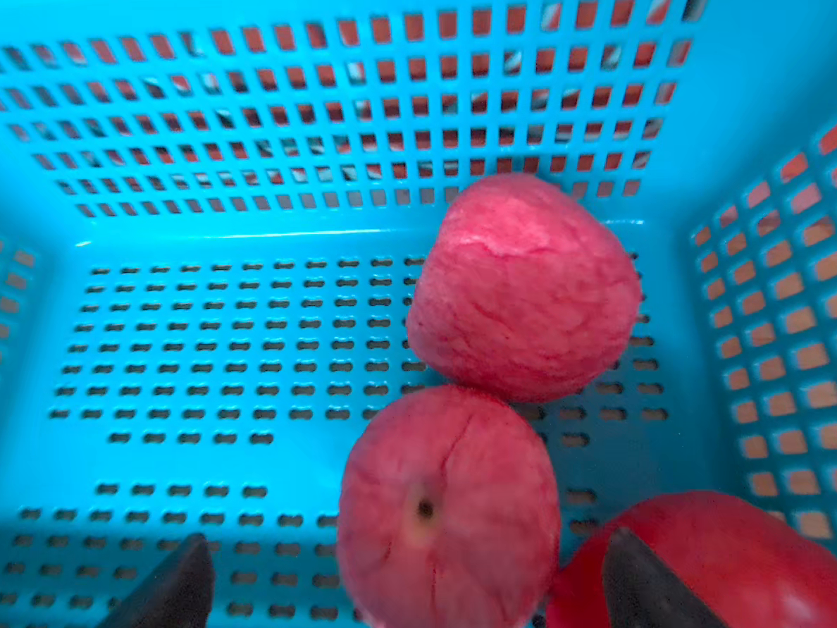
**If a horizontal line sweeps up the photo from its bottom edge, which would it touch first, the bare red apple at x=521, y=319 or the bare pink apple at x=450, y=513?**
the bare pink apple

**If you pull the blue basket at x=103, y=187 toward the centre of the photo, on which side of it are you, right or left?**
right

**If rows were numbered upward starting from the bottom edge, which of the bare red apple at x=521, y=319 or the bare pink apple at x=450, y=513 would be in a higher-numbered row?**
the bare red apple

